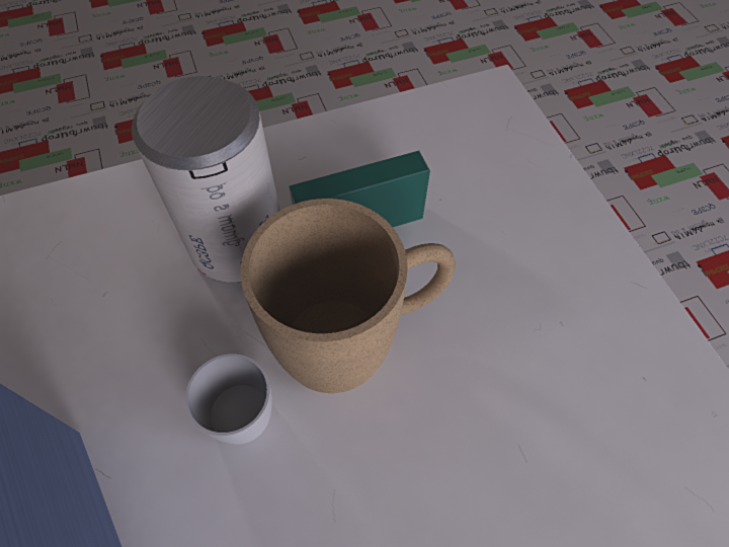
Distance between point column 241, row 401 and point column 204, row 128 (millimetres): 158
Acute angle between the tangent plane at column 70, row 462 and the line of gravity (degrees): 0
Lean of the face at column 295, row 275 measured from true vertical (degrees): 5
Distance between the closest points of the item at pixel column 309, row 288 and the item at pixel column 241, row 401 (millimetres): 9
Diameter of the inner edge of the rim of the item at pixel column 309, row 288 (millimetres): 73
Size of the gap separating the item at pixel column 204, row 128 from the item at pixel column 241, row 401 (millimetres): 65
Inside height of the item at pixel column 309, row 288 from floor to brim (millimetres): 94
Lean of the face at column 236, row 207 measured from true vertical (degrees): 0
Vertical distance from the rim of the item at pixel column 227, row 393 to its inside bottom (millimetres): 35
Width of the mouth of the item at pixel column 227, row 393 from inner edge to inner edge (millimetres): 42
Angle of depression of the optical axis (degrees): 60
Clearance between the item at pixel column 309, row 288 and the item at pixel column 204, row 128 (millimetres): 27
